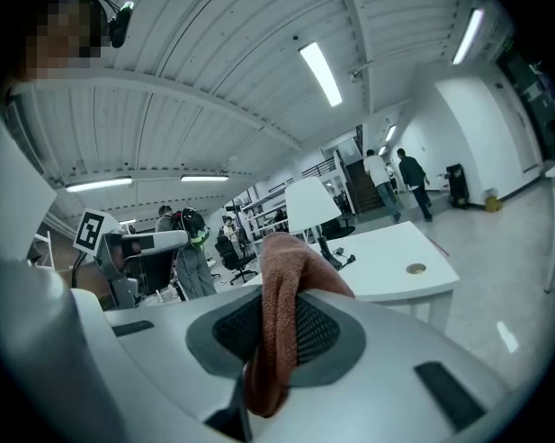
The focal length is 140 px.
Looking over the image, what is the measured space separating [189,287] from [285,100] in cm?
303.4

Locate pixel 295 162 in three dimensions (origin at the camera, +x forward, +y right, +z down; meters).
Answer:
(3.628, 0.509, -1.685)

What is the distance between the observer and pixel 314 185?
469mm

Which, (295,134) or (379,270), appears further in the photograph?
(295,134)

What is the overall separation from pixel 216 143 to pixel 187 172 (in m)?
1.09

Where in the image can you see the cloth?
(281,307)

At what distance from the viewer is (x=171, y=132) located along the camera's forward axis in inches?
62.82

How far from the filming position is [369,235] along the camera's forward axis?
69.8 cm

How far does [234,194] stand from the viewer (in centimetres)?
508.7

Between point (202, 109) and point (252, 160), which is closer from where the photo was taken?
point (202, 109)

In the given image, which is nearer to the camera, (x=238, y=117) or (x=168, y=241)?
(x=168, y=241)

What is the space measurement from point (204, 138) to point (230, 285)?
3.14 metres

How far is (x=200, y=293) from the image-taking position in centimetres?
133.2

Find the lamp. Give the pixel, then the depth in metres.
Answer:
[313, 209], 0.448 metres

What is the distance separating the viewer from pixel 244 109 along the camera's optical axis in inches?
69.90

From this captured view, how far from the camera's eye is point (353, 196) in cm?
463.8

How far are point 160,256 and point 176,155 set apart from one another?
3.02 meters

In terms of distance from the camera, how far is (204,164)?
2.92 m

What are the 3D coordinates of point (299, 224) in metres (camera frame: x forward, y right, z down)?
(0.473, 0.076, 0.010)
